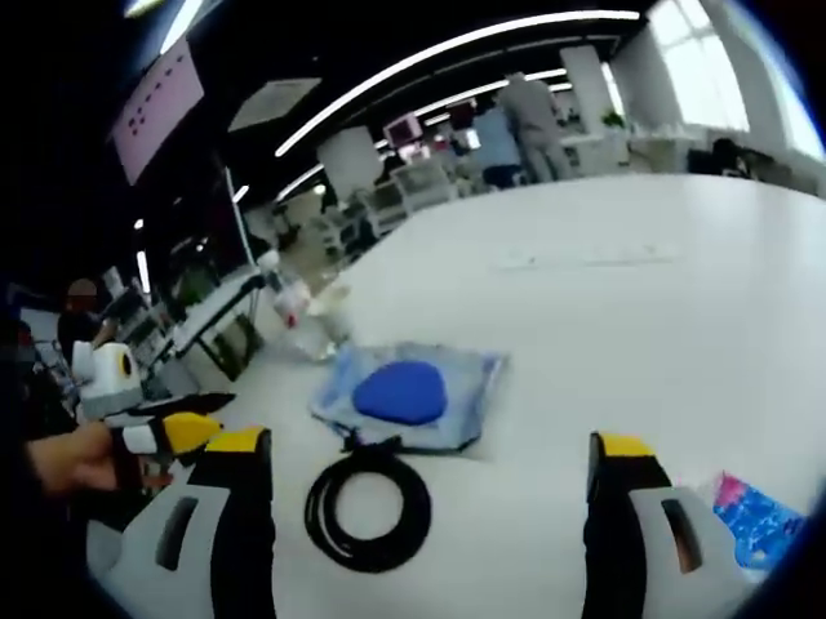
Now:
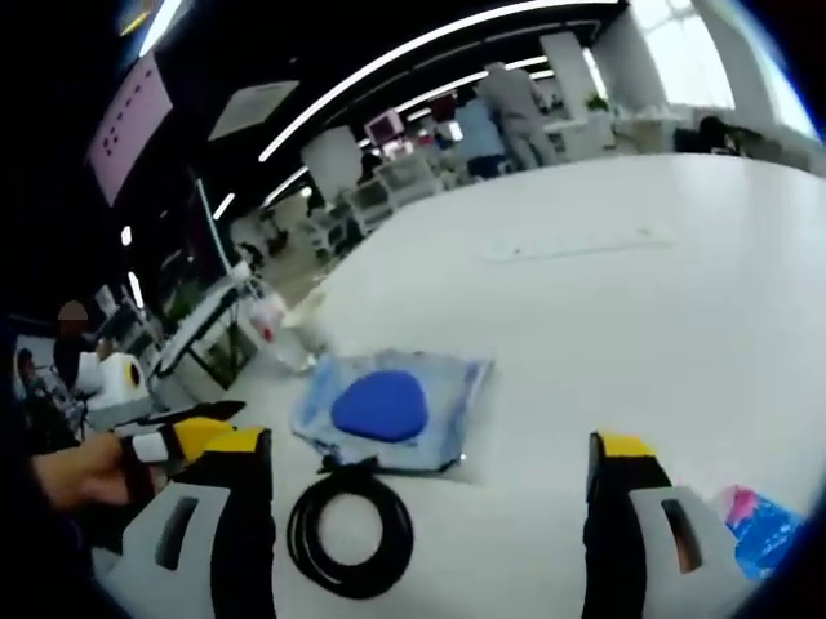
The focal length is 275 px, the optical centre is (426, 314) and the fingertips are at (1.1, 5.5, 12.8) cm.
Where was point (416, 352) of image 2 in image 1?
[436, 345]
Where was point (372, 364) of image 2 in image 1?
[392, 354]
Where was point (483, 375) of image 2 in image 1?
[499, 368]
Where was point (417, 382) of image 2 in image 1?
[438, 372]
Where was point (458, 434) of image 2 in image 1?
[478, 416]
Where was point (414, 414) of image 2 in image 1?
[435, 400]
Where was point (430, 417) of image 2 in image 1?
[449, 402]
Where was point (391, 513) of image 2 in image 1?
[412, 490]
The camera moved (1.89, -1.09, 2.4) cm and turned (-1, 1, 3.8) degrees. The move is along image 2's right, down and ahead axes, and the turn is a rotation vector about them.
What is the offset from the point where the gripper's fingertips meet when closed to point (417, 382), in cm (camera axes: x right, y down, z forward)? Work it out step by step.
In image 1: (438, 372)
Lens distortion: small
With the camera's turn undone = (438, 372) rotated by (1, -1, -3.8) degrees = (437, 366)
Parallax in x = 437 - 417 = 20 px
Pixels from centre = 437 - 426 = 11 px
Depth = (focal length · move right - pixels from centre · move ahead) / parallax = (275 · 1.89 - 11 · 2.4) / 20 = (519.75 - 26.4) / 20 = 493.35 / 20 = 24.7 cm
Right of the camera = (x - centre x) · depth / focal length = (417 - 426) · 24.7 / 275 = -0.8 cm
Down from the camera = (y - centre y) · depth / focal length = (382 - 314) · 24.7 / 275 = 6.1 cm
Offset = (right, down, depth) - fingertips = (-0.8, 6.1, 24.7) - (1.1, 5.5, 12.8) = (-1.9, 0.6, 11.9) cm
If I closed now, would that point be between the fingertips? no
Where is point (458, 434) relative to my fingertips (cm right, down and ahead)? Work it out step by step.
In image 1: (478, 416)
Lens distortion: too large to triangulate
Depth by eye ≈ 17.2 cm
Right of the camera ≈ 2.2 cm
Down from the camera ≈ 8.1 cm
Offset = (right, down, depth) - fingertips = (2.2, 8.1, 17.2) - (1.1, 5.5, 12.8) = (1.1, 2.6, 4.4) cm
If I closed now, would that point be between the fingertips? no
